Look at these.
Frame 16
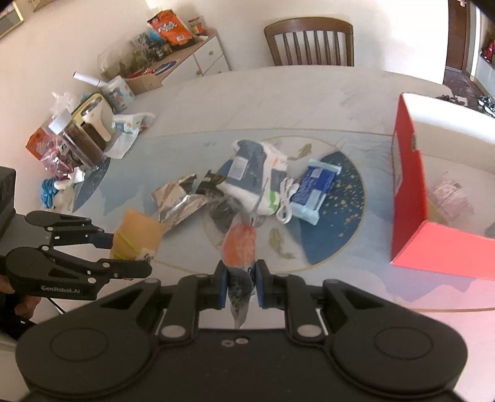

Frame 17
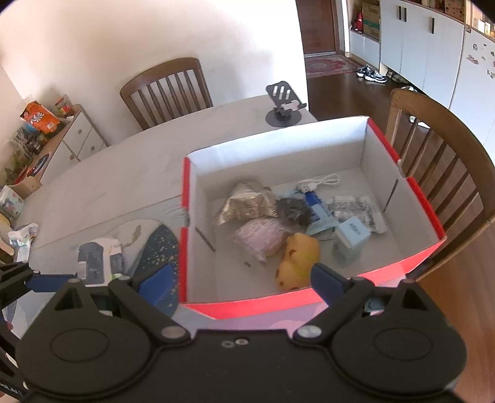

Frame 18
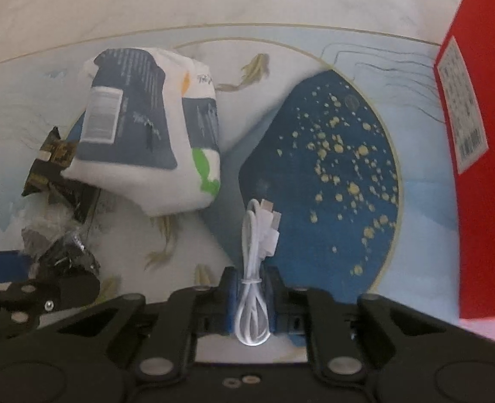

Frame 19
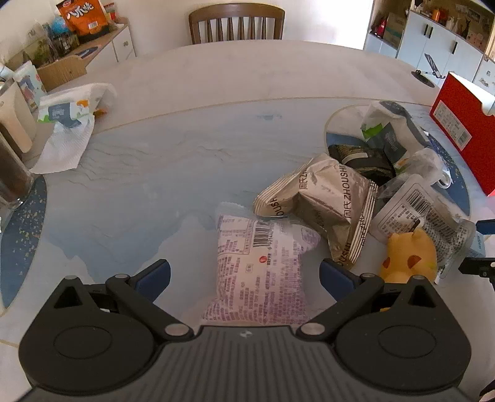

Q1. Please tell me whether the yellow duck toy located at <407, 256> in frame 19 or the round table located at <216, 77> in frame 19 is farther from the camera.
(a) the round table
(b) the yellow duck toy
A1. a

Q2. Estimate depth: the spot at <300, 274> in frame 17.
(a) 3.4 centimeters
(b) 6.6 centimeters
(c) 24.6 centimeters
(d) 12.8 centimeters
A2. c

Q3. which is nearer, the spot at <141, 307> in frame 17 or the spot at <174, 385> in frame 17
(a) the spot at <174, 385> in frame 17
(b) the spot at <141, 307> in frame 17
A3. a

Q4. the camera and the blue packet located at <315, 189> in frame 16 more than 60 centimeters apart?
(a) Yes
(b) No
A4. b

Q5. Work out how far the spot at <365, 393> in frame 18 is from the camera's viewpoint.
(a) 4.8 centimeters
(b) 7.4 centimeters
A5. a

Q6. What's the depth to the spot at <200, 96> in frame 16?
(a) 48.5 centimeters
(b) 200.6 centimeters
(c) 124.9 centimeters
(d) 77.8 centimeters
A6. a

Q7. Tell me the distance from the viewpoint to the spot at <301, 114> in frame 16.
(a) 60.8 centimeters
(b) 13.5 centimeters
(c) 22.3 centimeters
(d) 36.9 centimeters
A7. d

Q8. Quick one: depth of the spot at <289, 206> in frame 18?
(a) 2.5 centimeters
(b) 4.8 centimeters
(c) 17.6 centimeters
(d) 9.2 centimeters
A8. c

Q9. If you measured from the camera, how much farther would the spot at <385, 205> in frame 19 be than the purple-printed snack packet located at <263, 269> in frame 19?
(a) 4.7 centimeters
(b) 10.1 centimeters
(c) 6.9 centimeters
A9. a

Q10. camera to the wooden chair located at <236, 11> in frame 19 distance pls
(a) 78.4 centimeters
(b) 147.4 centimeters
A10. a

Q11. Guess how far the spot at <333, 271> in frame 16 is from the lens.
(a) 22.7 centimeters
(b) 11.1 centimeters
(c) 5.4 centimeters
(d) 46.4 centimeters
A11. a

